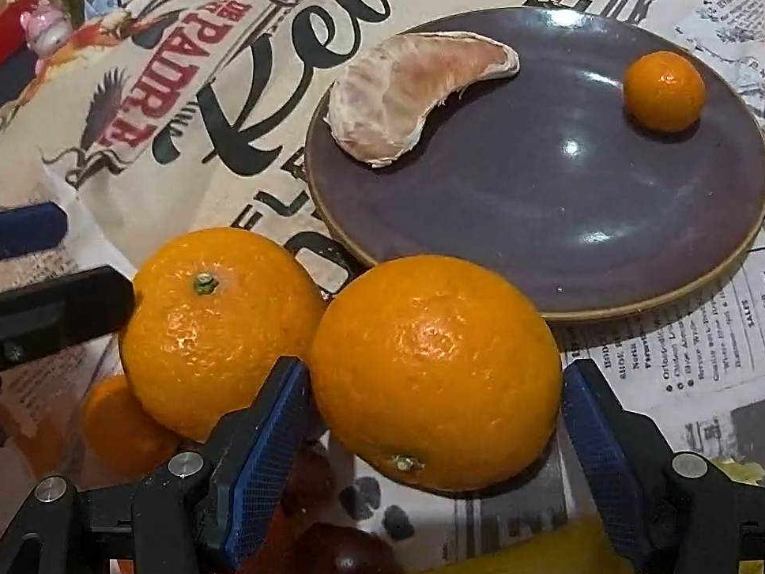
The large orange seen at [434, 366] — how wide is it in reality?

2.3 inches.

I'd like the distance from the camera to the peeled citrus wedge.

7.7 inches.

